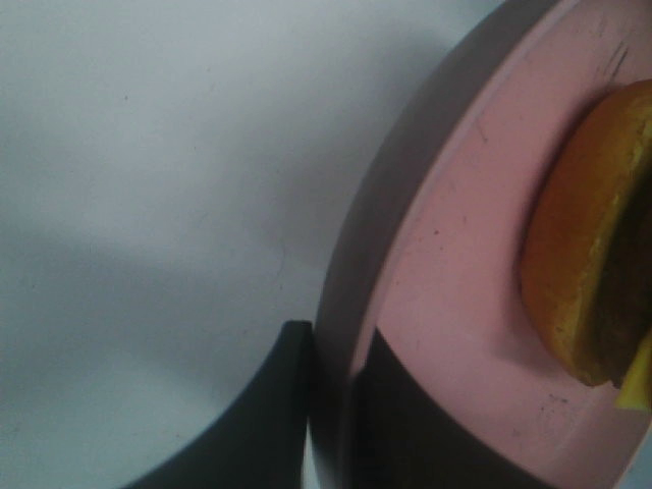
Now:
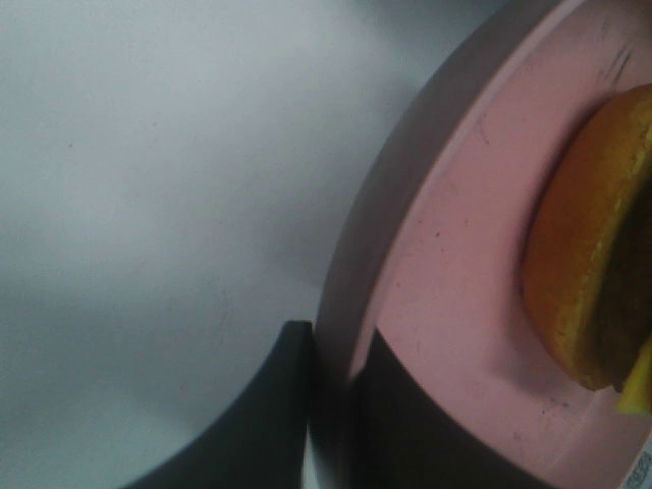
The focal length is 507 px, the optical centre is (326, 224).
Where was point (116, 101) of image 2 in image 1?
[150, 39]
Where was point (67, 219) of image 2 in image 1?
[111, 171]
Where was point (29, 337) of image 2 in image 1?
[86, 290]
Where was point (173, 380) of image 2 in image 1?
[226, 320]
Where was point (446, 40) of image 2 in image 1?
out of view
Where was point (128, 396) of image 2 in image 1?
[185, 338]
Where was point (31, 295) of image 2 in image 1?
[83, 250]
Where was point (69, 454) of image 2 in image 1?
[134, 394]
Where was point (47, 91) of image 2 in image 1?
[77, 32]
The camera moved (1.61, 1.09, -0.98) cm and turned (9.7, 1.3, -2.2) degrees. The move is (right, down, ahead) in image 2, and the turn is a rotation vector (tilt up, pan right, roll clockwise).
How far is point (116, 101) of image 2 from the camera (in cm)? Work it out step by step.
Same point in image 1: (150, 39)
Lens distortion: small
Without the rotation = (150, 39) rotated by (-9.7, -1.3, 2.2) degrees = (151, 124)
Disparity in x = 151 - 116 = 35 px
Pixels from centre = 151 - 326 = -175 px
Depth = (focal length × move right - pixels from centre × move ahead) / disparity = (507 × 1.61 - (-175) × (-0.98)) / 35 = (816.27 - 171.5) / 35 = 644.77 / 35 = 18.4 cm
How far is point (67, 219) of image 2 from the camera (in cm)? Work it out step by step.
Same point in image 1: (111, 171)
Lens distortion: small
Without the rotation = (111, 171) rotated by (-9.7, -1.3, 2.2) degrees = (99, 248)
Disparity in x = 99 - 67 = 32 px
Pixels from centre = 99 - 326 = -227 px
Depth = (focal length × move right - pixels from centre × move ahead) / disparity = (507 × 1.61 - (-227) × (-0.98)) / 32 = (816.27 - 222.46) / 32 = 593.81 / 32 = 18.6 cm
